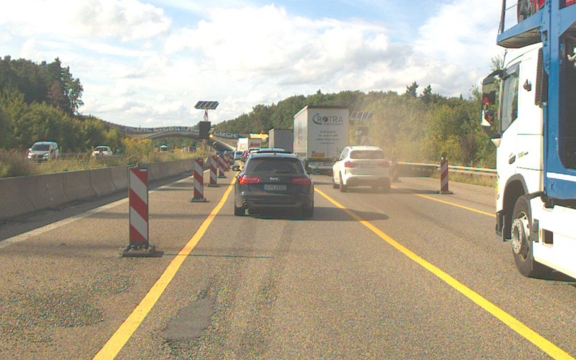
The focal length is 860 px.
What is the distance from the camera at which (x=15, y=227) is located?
644 inches

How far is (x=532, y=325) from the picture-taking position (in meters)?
7.60

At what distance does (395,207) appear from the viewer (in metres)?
23.7

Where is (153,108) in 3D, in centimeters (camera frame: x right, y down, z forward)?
(-198, -100, 1260)

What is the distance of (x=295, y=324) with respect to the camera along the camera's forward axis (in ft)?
24.9

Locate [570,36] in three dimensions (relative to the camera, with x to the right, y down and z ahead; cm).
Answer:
(294, -142, 887)

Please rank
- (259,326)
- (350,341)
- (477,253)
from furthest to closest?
(477,253) → (259,326) → (350,341)

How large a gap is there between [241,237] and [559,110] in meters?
7.20

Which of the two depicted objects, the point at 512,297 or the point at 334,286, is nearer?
the point at 512,297

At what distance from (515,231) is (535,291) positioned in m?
1.86

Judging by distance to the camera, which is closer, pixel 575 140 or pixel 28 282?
pixel 575 140

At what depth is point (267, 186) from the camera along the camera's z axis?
19045mm

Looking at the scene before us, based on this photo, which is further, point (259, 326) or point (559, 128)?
point (559, 128)

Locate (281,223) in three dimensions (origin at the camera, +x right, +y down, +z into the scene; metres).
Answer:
(-0.13, 0.87, 18.16)

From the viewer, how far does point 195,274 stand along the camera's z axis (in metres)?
10.5

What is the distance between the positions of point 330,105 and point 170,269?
41.3 meters

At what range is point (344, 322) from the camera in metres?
7.74

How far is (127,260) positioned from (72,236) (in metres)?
2.83

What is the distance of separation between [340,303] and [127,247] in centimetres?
471

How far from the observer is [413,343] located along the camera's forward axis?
274 inches

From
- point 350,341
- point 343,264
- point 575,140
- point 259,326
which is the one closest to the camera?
point 350,341

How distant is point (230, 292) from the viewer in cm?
931

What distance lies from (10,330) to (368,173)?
24.5m
